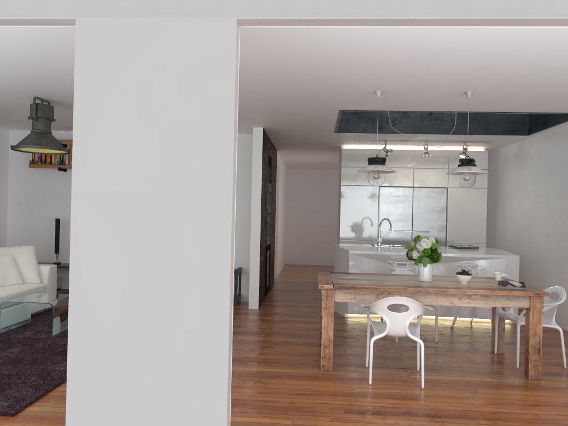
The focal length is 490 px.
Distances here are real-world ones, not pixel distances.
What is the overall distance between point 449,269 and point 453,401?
2944mm

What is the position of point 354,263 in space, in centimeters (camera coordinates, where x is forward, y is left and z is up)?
(633, -90, -65)

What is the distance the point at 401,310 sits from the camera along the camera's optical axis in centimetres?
590

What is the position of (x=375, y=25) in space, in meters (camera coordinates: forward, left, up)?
(2.38, -0.44, 0.91)

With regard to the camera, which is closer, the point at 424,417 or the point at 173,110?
the point at 173,110

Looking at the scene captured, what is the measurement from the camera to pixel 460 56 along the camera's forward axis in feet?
11.7

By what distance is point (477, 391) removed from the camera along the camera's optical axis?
3.78 meters

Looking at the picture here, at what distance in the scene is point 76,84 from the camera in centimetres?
240

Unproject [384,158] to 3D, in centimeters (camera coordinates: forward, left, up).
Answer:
(459, -93, 51)

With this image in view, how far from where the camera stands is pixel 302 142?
8.08 meters

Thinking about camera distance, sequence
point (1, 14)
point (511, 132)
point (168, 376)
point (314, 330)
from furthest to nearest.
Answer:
point (511, 132)
point (314, 330)
point (1, 14)
point (168, 376)

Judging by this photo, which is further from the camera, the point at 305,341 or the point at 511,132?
the point at 511,132

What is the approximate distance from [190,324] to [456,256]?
4691mm

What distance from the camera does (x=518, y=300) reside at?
4.12 metres

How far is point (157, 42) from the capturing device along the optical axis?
237cm

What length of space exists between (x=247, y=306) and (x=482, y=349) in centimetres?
321

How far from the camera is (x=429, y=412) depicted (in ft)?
11.0

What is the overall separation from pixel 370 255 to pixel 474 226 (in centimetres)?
271

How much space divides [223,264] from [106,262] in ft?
1.88

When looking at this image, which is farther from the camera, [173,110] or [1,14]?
[1,14]

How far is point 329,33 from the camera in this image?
3179mm

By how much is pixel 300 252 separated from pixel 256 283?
241 inches

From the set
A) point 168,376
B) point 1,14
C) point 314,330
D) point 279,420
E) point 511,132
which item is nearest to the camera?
point 168,376
